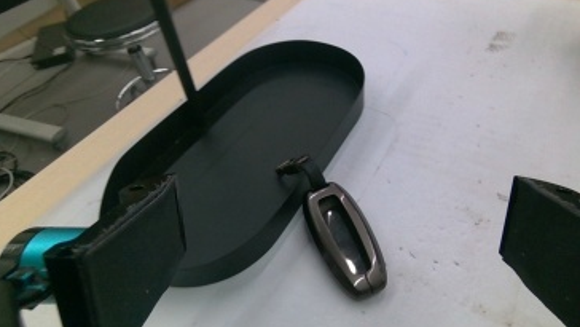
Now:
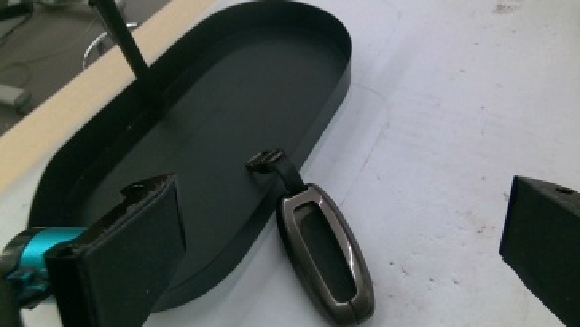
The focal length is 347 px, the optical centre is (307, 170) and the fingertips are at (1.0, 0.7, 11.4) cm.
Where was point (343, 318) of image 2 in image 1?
[360, 289]
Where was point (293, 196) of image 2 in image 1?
[318, 191]
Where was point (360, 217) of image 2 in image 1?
[373, 212]
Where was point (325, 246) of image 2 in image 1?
[345, 233]
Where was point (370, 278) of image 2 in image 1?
[383, 259]
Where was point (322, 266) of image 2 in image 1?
[342, 248]
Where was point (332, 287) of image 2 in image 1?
[351, 265]
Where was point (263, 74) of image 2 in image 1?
[289, 99]
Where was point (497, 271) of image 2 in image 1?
[493, 256]
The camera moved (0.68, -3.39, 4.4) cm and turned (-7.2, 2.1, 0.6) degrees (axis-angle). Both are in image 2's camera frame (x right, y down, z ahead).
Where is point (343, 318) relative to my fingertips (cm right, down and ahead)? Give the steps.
Match in image 1: (360, 289)
Lens distortion: small
Without the rotation = (360, 289) rotated by (7.2, -2.1, -0.6) degrees = (346, 241)
Shift in y = 241 - 318 = -77 px
Pixels from centre = 241 - 170 = 71 px
Depth = (focal length * move down - pixels from centre * move ahead) / shift = (347 * (-3.39) - 71 * 4.4) / (-77) = (-1176.33 - 312.4) / (-77) = -1488.73 / (-77) = 19.3 cm
Right of the camera = (x - centre x) * depth / focal length = (343 - 307) * 19.3 / 347 = 2.0 cm
Down from the camera = (y - centre y) * depth / focal length = (318 - 170) * 19.3 / 347 = 8.2 cm
Offset = (right, down, depth) - fingertips = (2.0, 8.2, 19.3) - (1.0, 0.7, 11.4) = (1.0, 7.5, 7.9) cm
Between the fingers? no
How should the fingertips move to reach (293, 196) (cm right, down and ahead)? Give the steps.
Match in image 1: (318, 191)
Lens distortion: small
Without the rotation = (318, 191) rotated by (7.2, -2.1, -0.6) degrees = (305, 147)
Shift in y = 147 - 196 = -49 px
Pixels from centre = 147 - 170 = -23 px
Depth = (focal length * move down - pixels from centre * move ahead) / shift = (347 * (-3.39) - (-23) * 4.4) / (-49) = (-1176.33 - (-101.2)) / (-49) = -1075.13 / (-49) = 21.9 cm
Right of the camera = (x - centre x) * depth / focal length = (293 - 307) * 21.9 / 347 = -0.9 cm
Down from the camera = (y - centre y) * depth / focal length = (196 - 170) * 21.9 / 347 = 1.6 cm
Offset = (right, down, depth) - fingertips = (-0.9, 1.6, 21.9) - (1.0, 0.7, 11.4) = (-1.9, 0.9, 10.5) cm
Between the fingers? no
